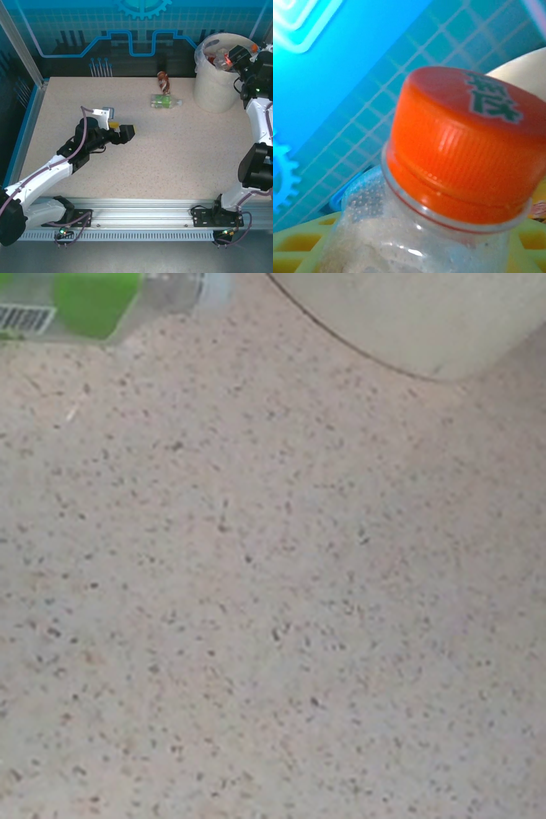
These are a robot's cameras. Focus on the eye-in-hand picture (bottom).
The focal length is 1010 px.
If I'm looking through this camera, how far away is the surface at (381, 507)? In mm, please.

504 mm

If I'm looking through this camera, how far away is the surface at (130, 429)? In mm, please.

437 mm

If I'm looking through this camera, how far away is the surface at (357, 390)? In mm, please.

549 mm

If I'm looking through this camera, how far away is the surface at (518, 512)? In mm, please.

572 mm

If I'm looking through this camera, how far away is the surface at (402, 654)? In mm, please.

453 mm

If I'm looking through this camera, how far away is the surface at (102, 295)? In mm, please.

410 mm

